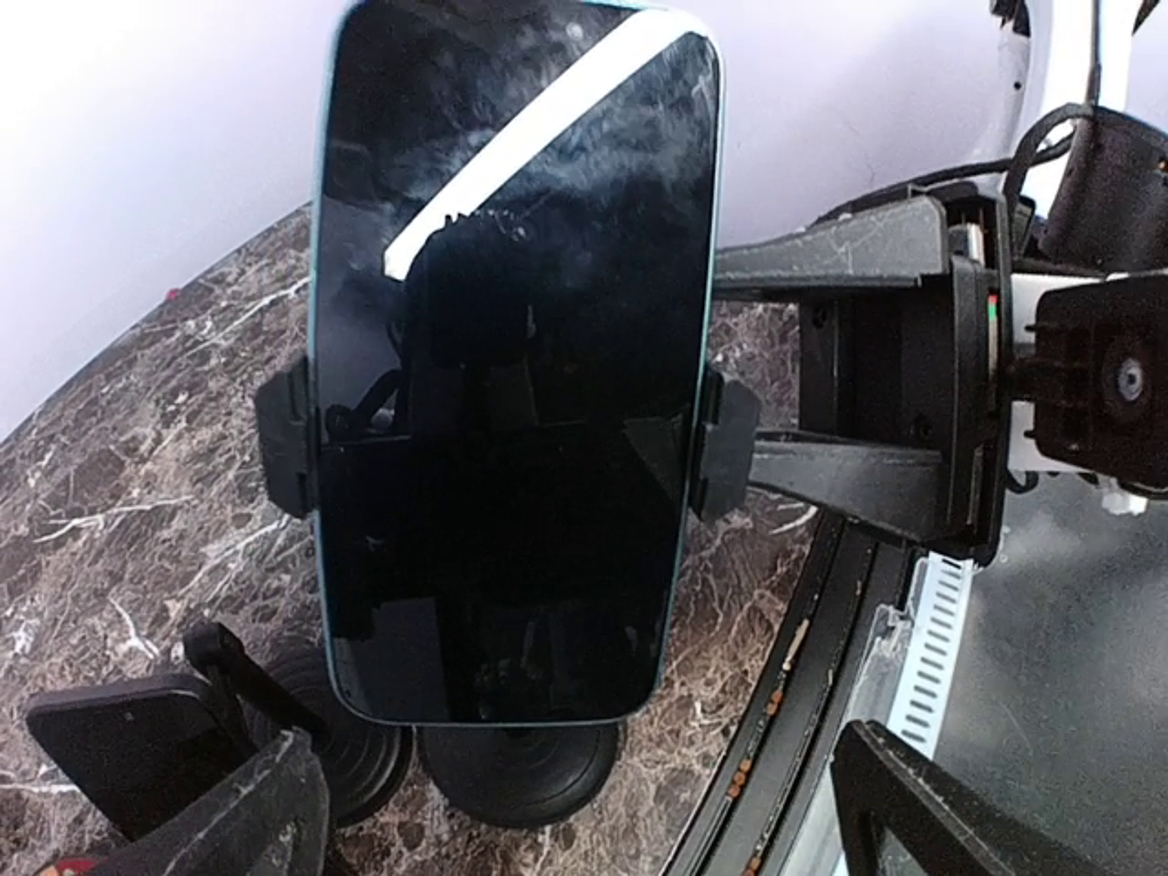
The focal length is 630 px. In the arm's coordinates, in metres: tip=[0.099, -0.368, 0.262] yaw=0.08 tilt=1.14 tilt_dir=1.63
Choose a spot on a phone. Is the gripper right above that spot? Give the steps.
Phone: at (143, 747)
Where the gripper would land: (562, 858)
Offset right in the image ≈ -0.123 m
Offset up in the image ≈ 0.004 m
Image right, in the arm's axes = (cos(yaw), sin(yaw)) = (cos(0.08), sin(0.08)) = (0.997, 0.080)
Image up, in the arm's axes = (-sin(yaw), cos(yaw)) = (-0.080, 0.997)
Move = offset right × image right + offset up × image up = -0.123 × (0.997, 0.080) + 0.004 × (-0.080, 0.997) = (-0.123, -0.006) m
Target = tip + move = (0.099, -0.368) + (-0.123, -0.006) = (-0.024, -0.374) m
Distance to move = √((-0.123)² + (-0.006)²) = 0.123 m
Lined up (within 0.02 m)? 0.123 ≥ 0.02, so no
